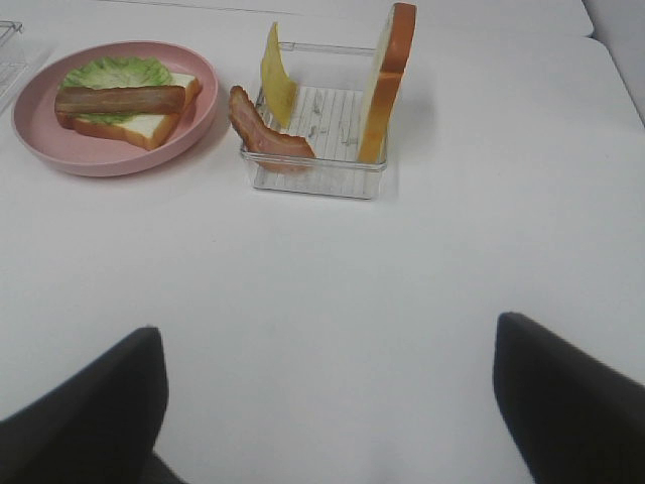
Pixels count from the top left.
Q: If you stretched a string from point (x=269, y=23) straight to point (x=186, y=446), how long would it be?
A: approximately 542 millimetres
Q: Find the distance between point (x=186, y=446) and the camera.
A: approximately 333 millimetres
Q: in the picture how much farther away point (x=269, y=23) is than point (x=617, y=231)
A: approximately 224 millimetres
